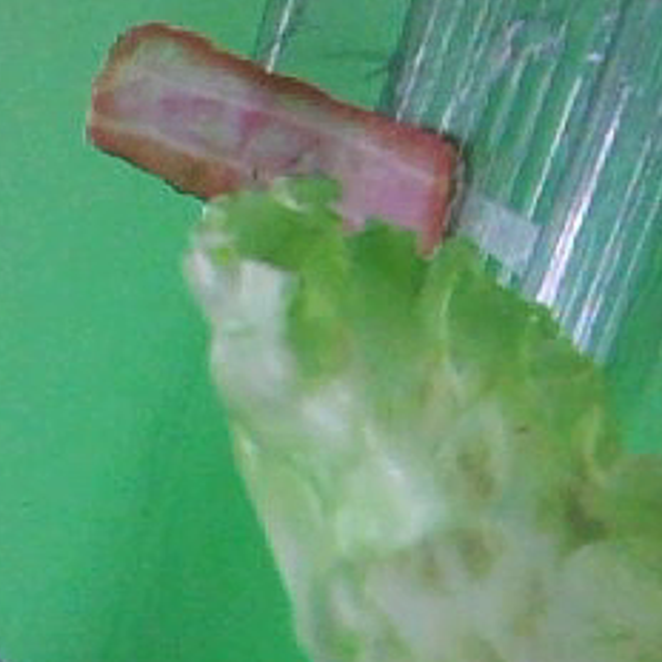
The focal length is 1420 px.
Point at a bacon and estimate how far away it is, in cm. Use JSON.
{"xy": [189, 109], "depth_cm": 42.1}
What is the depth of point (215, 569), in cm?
51.2
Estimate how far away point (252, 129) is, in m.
0.43
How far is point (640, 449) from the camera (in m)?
0.38
